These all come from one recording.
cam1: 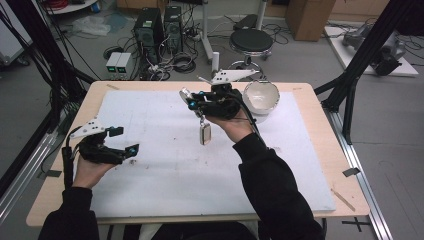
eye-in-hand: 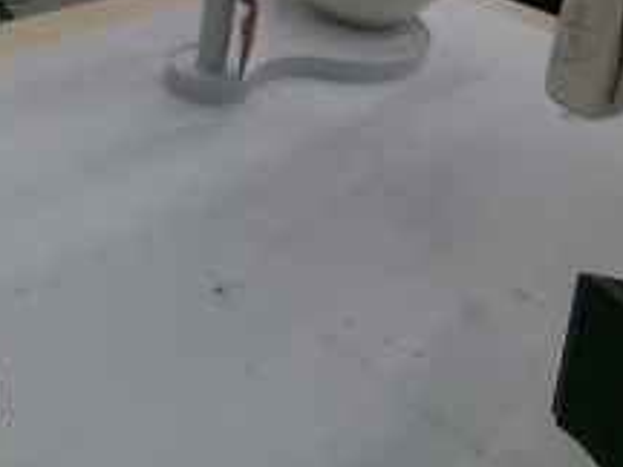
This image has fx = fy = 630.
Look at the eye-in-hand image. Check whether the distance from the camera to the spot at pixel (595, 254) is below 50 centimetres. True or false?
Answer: true
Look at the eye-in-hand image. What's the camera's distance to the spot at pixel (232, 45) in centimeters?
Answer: 42.7 centimetres
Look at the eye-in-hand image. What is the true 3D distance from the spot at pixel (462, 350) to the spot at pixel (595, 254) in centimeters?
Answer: 12.3 centimetres
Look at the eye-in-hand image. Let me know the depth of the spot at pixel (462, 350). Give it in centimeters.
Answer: 28.2 centimetres
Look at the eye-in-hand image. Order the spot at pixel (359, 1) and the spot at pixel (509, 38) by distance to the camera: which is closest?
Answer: the spot at pixel (359, 1)
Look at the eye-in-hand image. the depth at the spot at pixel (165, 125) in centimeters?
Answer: 37.0 centimetres
